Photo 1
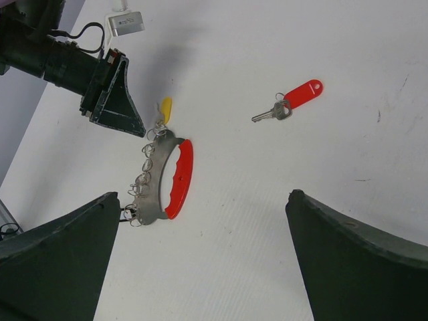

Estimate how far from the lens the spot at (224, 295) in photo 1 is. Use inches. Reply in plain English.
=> Somewhere near 13.2 inches.
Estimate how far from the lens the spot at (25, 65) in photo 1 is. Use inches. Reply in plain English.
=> Maybe 13.7 inches.
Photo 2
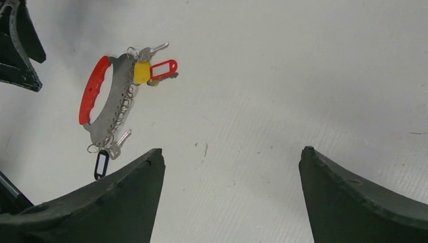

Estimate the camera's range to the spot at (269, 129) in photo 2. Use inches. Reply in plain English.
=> 13.3 inches or so.
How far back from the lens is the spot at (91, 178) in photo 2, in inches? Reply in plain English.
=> It's roughly 18.4 inches from the lens.
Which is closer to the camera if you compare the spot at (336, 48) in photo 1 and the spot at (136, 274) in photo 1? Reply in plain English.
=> Looks like the spot at (336, 48) in photo 1.
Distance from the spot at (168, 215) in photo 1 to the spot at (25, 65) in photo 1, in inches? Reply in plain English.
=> About 10.5 inches apart.
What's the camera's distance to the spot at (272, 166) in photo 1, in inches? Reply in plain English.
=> It's roughly 13.8 inches from the lens.
